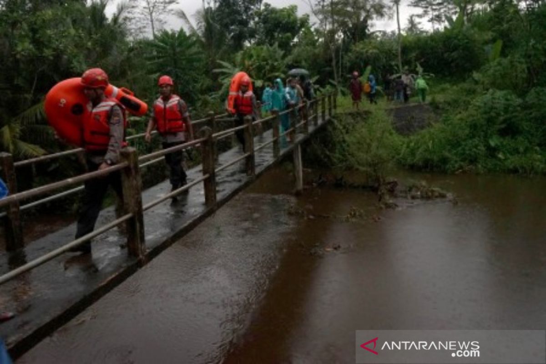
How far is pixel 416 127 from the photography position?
16.8m

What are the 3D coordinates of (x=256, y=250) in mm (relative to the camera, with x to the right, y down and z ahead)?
(-296, 1211, 9484)

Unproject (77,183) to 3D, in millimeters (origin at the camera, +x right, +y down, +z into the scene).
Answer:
(-1215, 7, 3311)

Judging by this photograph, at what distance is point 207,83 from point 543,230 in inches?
516

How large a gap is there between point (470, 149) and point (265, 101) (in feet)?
20.4

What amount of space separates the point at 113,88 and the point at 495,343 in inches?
186

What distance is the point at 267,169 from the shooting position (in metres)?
7.47

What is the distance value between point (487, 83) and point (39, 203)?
53.0 ft

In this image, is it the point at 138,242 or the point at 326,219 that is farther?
the point at 326,219

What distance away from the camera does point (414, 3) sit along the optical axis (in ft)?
113

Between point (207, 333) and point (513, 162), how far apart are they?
1131 cm

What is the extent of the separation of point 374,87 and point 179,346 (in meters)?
13.7

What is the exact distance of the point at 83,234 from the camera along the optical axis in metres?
4.05

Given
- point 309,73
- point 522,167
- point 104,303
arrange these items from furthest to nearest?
point 309,73 → point 522,167 → point 104,303

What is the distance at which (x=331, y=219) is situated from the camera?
1120cm

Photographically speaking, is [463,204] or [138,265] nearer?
[138,265]

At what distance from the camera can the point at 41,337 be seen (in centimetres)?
291

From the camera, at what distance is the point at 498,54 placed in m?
20.2

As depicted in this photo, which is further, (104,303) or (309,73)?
(309,73)

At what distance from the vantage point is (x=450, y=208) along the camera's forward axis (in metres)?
11.5

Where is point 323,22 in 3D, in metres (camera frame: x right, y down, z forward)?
(2.04, -6.43, 21.47)

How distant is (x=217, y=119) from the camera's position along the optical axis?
28.5 ft

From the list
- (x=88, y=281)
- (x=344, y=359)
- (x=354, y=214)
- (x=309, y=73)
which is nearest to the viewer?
(x=88, y=281)
